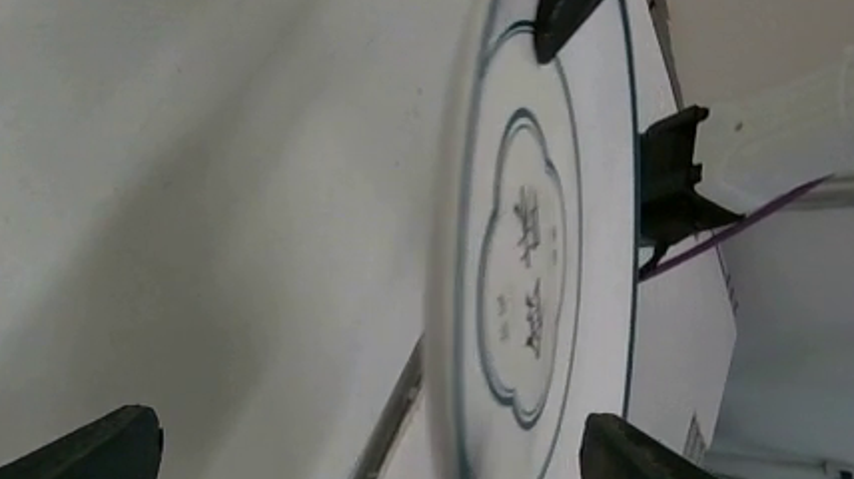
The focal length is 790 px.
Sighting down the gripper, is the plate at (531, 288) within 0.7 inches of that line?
Nope.
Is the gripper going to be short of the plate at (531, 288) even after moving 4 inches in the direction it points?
Nope.
